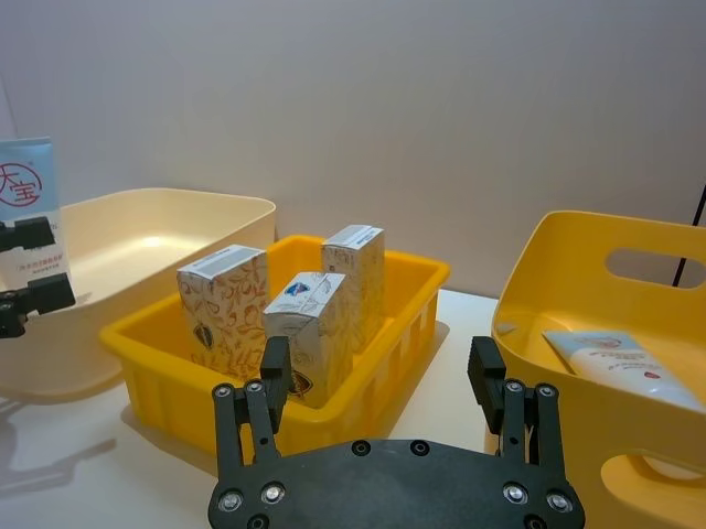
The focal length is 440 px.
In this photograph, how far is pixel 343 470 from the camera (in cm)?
11.5

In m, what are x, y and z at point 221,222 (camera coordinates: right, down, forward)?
(-0.188, -0.060, 0.610)

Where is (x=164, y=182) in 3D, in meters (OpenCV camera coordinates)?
(-0.284, -0.123, 0.646)

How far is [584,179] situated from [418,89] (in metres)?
0.19

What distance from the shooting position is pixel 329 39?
18.68 inches

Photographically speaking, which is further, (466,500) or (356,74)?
(356,74)

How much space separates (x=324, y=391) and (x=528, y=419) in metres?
0.15

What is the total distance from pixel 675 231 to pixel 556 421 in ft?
1.12

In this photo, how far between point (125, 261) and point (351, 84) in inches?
14.79

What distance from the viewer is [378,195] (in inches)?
20.44

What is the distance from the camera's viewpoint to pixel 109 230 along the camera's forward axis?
59.4 cm

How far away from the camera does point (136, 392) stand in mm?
291

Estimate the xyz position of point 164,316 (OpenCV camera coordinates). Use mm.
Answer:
(-143, 40, 324)

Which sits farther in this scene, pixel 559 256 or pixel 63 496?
pixel 559 256

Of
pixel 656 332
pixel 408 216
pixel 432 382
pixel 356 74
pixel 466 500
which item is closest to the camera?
pixel 466 500

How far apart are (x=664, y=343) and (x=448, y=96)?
32.2cm

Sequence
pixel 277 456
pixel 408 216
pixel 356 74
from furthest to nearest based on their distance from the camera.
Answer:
pixel 408 216
pixel 356 74
pixel 277 456

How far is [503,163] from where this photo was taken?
0.45 metres

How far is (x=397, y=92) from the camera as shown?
467mm

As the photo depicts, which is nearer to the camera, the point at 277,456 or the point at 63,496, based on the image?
the point at 277,456

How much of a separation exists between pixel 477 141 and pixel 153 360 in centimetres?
36.8

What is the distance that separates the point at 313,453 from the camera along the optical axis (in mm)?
120

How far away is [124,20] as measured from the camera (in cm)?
56.8
